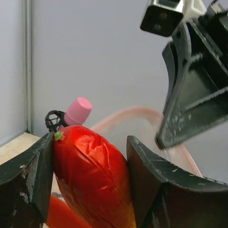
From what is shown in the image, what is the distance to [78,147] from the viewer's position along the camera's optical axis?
11.8 cm

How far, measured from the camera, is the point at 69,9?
0.697 metres

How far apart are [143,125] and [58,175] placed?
2.125 feet

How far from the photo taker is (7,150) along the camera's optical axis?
717 mm

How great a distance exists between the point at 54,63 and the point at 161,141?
69.5 centimetres

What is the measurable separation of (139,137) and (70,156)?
67.4cm

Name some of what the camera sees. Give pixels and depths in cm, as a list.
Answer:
- red-and-orange toy pepper (92, 171): 11.3 cm

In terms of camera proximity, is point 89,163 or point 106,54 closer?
point 89,163

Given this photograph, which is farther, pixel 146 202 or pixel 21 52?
pixel 21 52

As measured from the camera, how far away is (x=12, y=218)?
64mm

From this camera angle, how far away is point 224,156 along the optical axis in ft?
2.393

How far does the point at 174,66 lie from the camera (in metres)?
0.218

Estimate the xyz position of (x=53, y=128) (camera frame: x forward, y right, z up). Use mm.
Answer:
(404, -124, -28)

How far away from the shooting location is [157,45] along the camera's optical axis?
0.663 m

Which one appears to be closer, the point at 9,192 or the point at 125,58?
the point at 9,192

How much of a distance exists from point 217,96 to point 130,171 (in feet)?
0.382

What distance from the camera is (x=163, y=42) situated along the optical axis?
2.149 ft

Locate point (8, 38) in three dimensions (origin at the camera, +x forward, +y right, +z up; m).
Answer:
(0.683, -0.371, 0.266)
